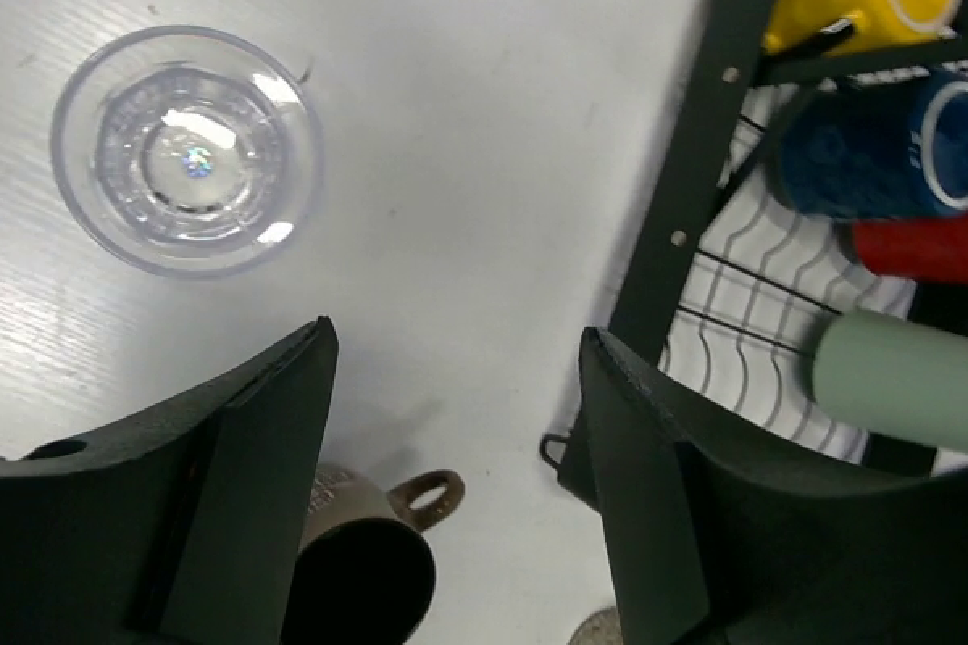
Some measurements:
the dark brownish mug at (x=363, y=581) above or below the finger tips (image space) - Below
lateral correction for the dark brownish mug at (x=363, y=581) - Left
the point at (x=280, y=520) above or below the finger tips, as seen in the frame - Below
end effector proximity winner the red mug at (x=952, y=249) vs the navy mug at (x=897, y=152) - The navy mug
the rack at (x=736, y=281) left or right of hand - Right
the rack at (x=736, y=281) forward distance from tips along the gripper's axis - 18 cm
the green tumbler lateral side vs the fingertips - Right
